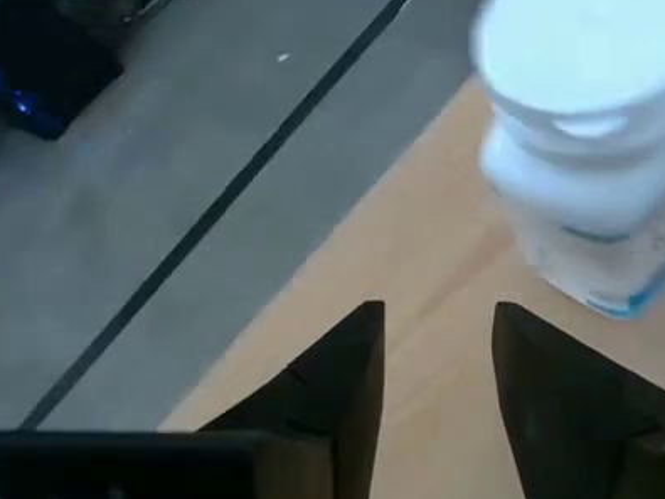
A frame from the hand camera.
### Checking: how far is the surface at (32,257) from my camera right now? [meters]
2.078 meters

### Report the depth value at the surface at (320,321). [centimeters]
17.9 centimeters

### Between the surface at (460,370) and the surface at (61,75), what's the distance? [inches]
101.5 inches

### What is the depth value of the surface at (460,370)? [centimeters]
14.9 centimeters

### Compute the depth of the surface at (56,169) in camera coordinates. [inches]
89.3 inches

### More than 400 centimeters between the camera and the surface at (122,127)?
no

